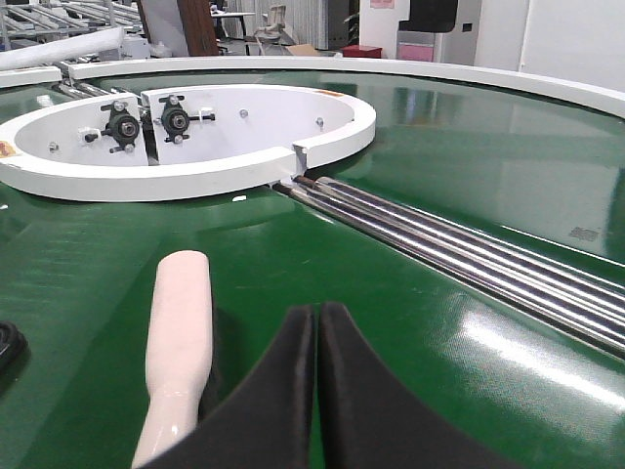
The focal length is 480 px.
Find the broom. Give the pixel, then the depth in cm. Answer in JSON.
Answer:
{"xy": [181, 333], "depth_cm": 28.5}

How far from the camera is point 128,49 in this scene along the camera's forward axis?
1866 millimetres

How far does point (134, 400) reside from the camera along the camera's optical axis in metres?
0.316

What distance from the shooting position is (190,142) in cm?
111.4

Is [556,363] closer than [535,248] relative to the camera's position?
Yes

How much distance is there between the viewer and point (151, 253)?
0.489 meters

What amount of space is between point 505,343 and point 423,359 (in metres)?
0.064

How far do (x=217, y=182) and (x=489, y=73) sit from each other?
3.217 feet

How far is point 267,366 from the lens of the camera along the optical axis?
87mm

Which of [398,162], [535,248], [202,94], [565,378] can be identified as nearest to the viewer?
[565,378]

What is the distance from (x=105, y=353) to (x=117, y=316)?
4.5 cm

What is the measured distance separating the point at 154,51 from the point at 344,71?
2.941ft

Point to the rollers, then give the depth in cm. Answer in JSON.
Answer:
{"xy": [439, 245], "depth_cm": 49.5}

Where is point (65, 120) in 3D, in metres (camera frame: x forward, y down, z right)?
(0.905, -0.182, -0.465)

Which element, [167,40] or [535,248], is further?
[167,40]

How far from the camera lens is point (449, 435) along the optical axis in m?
0.065

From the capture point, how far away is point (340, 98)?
98.7 cm

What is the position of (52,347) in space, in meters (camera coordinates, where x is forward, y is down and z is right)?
(0.365, 0.097, -0.198)

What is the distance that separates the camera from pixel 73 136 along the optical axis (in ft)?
3.023
